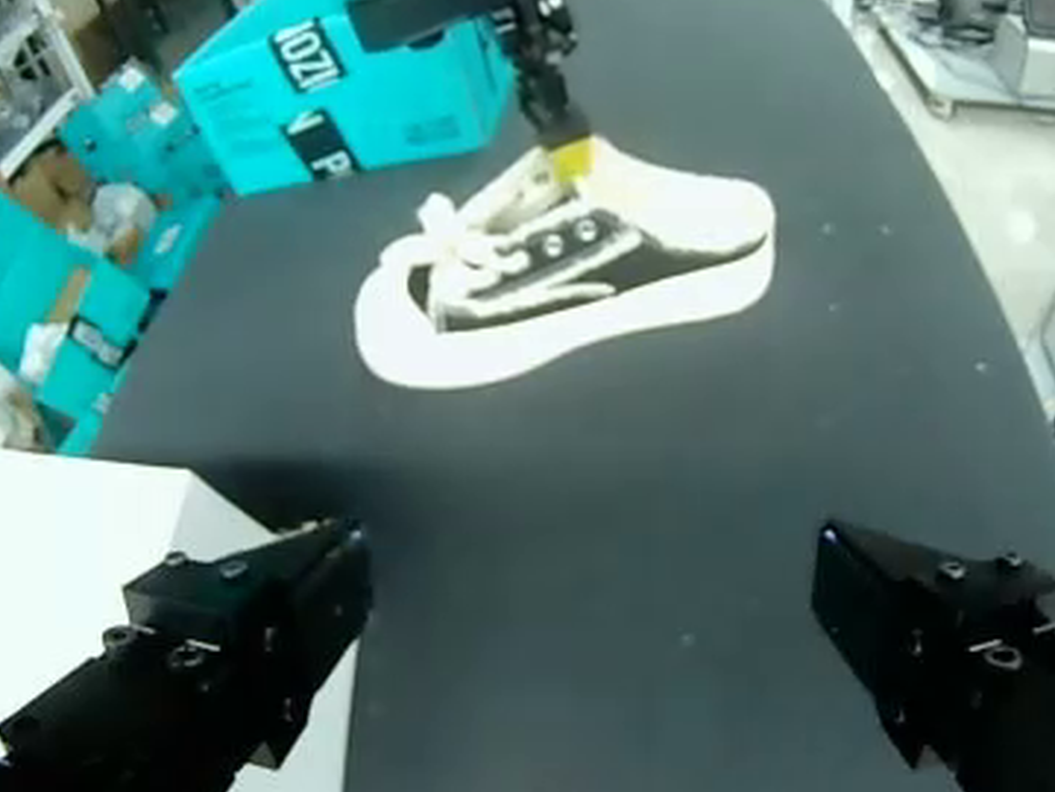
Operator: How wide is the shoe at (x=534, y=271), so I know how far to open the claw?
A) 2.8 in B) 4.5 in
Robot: B) 4.5 in
